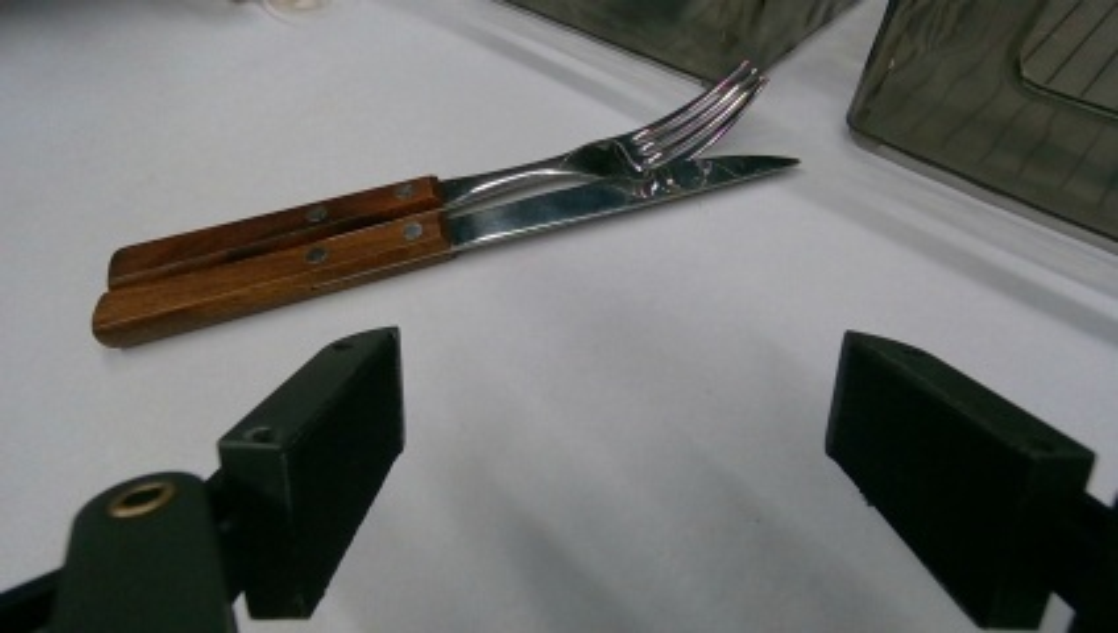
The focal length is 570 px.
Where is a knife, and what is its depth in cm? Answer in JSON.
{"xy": [188, 299], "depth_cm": 15.0}
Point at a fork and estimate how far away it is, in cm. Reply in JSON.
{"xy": [673, 138], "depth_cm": 18.2}
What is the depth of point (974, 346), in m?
0.13
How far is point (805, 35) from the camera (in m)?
0.21
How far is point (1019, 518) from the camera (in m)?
0.06
